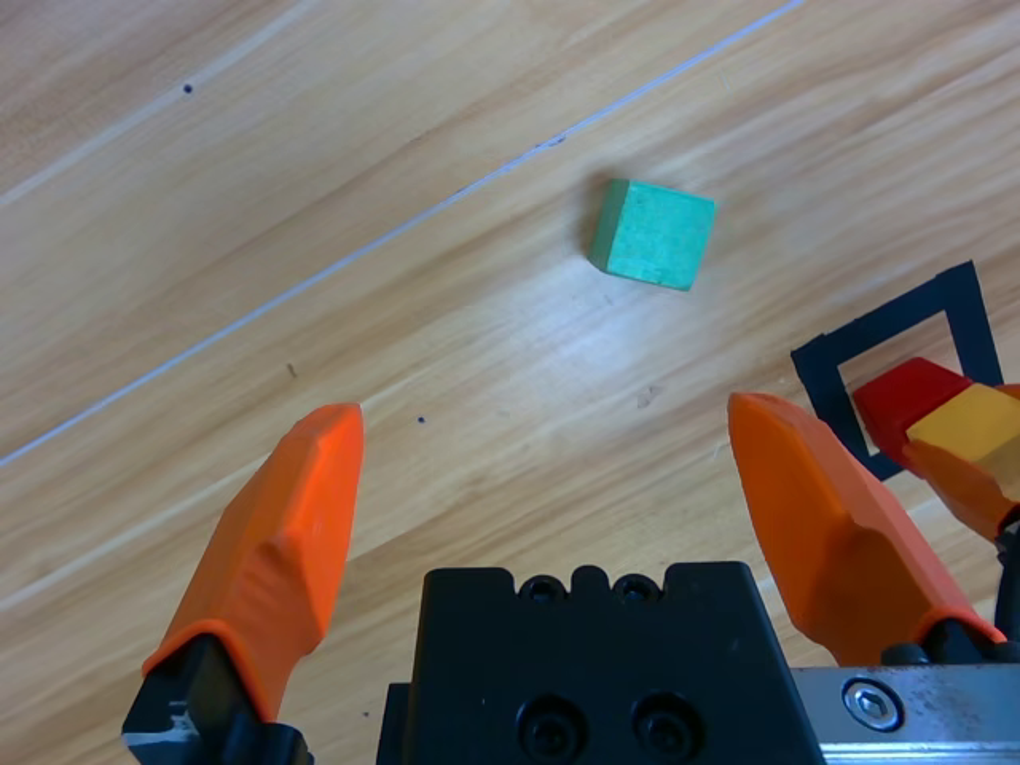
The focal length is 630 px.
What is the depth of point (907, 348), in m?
0.337
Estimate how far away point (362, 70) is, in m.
0.276
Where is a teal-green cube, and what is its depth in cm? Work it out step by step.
Pixel: (654, 231)
Endpoints: (600, 221), (705, 247)
Apparent size = sqrt((705 - 600)^2 + (247 - 221)^2) = 108 px
True size: about 4.8 cm
Distance = focal length * true size / apparent size = 630 * 4.8 / 108 = 28.0 cm
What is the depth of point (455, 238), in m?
0.304
